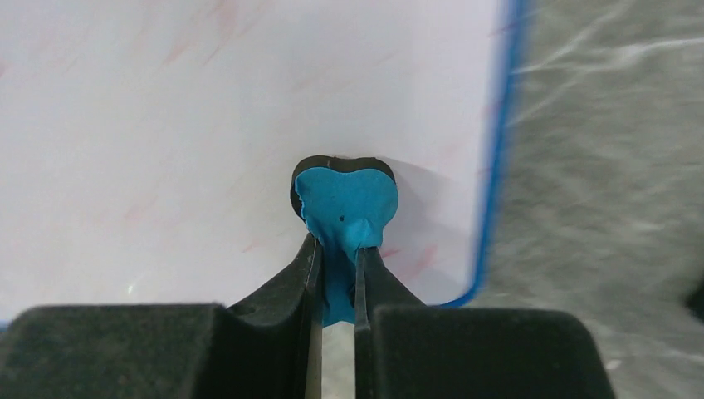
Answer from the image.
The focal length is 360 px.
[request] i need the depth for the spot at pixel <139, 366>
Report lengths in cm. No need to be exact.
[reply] 3 cm.
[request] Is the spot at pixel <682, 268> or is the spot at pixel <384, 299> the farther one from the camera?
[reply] The spot at pixel <682, 268>.
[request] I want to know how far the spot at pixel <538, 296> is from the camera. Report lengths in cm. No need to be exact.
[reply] 23 cm.
